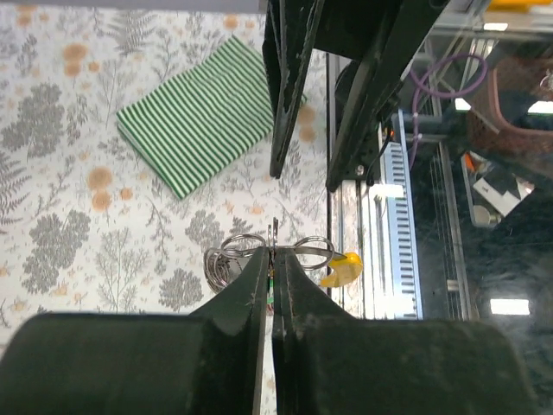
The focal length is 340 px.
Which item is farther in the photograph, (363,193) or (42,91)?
(42,91)

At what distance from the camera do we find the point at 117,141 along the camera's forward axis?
56.2 centimetres

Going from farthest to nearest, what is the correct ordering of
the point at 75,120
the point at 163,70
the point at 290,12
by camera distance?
the point at 163,70 > the point at 75,120 > the point at 290,12

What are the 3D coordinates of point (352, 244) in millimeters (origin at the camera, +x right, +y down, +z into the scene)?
(112, 49, 506)

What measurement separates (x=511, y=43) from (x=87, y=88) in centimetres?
81.8

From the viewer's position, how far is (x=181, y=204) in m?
0.52

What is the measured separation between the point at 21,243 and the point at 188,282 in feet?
0.86

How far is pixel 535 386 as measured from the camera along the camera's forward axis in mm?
436

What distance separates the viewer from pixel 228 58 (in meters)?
0.62

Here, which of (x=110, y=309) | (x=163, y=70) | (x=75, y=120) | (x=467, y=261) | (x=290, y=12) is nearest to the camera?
(x=290, y=12)

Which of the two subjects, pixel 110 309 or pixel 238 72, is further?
pixel 238 72

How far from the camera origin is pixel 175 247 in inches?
19.65

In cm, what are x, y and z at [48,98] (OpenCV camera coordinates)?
(-41.0, -20.3, 59.2)

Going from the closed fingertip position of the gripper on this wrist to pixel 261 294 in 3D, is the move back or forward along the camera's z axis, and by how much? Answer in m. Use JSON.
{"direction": "back", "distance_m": 0.059}

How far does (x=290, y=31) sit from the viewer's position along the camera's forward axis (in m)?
0.12

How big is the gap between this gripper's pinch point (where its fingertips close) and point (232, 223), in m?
0.37

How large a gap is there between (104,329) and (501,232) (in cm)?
60.5

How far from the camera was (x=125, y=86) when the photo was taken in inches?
23.74

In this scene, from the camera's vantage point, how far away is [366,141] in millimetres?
559

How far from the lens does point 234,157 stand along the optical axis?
546mm

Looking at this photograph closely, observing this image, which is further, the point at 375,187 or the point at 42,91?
the point at 42,91

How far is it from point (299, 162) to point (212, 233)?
7.13 inches

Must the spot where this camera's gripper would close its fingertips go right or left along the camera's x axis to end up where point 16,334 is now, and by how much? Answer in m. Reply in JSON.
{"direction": "left", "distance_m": 0.022}

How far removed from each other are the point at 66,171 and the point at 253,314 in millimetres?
583

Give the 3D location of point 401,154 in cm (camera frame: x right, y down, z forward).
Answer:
(20.6, -9.7, 56.4)

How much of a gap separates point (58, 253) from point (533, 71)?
0.89 meters

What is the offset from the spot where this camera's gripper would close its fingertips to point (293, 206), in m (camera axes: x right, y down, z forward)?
(0.027, -0.028, 0.377)
